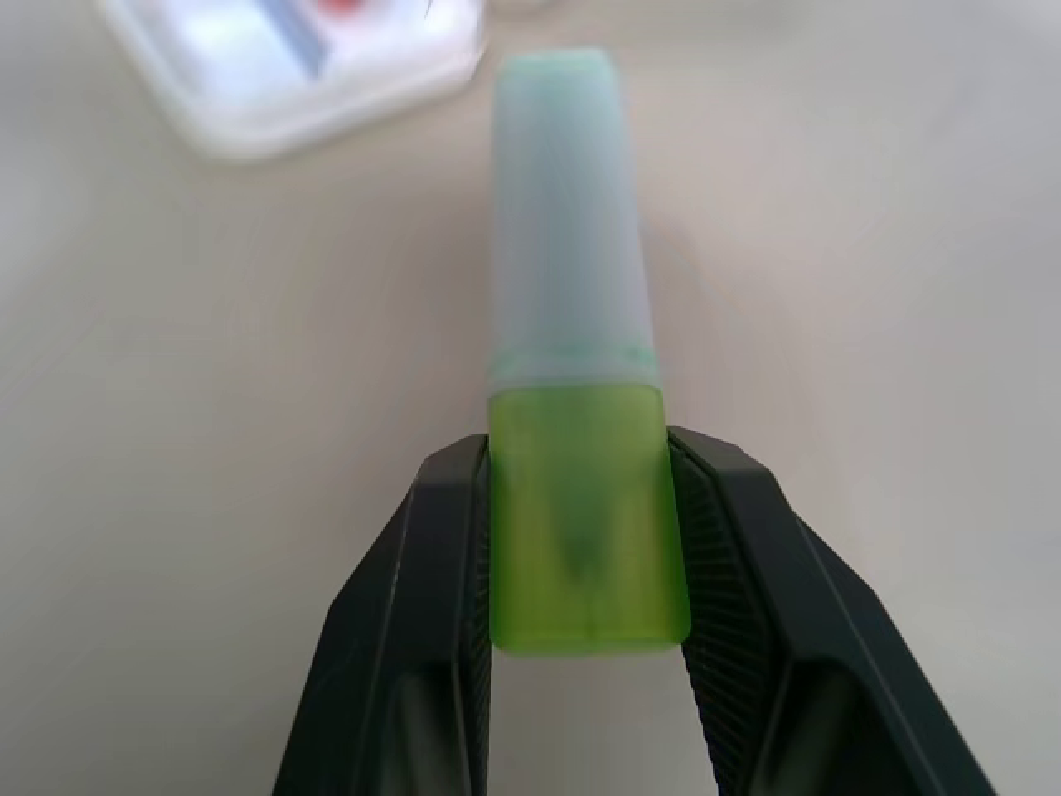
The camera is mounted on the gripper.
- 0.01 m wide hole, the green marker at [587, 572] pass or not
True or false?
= False
